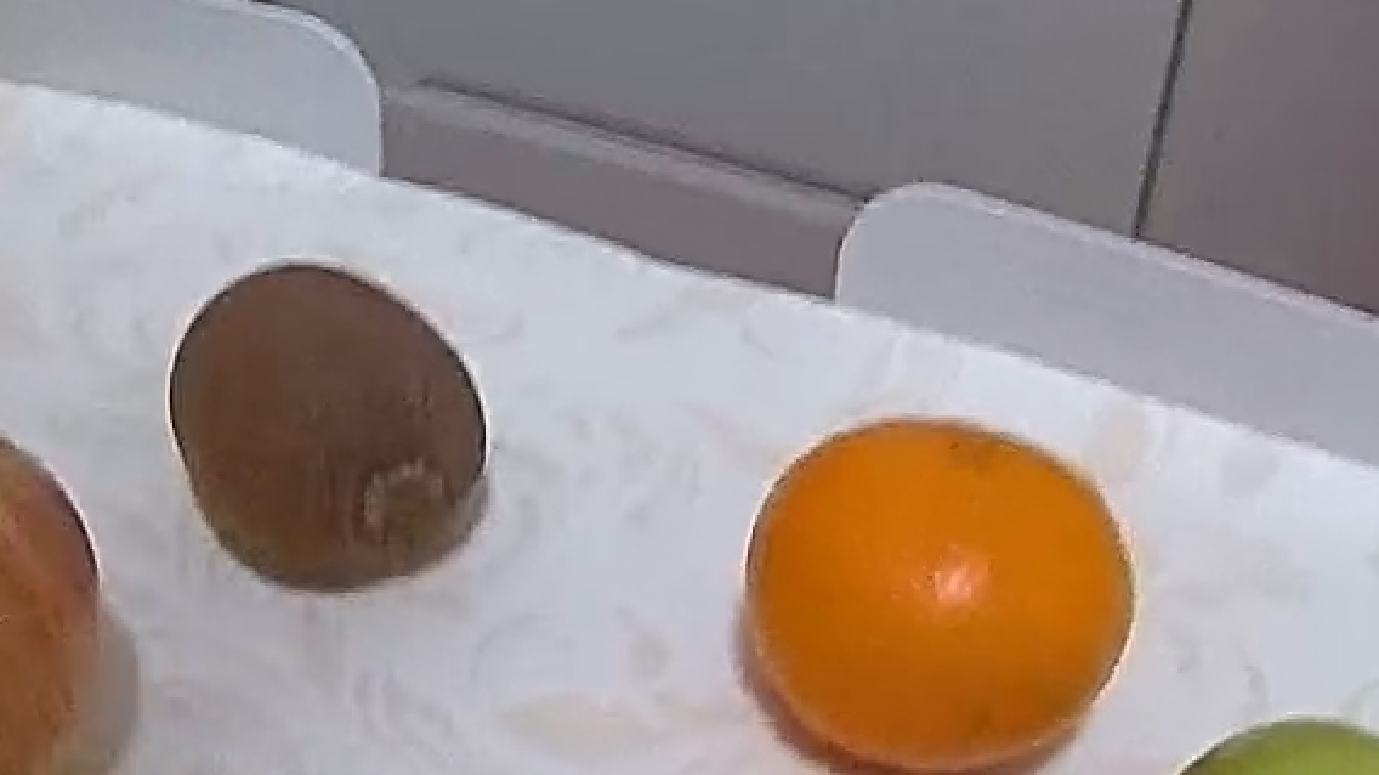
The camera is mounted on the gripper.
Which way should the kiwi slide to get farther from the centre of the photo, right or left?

Left

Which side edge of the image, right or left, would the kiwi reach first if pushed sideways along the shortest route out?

Left

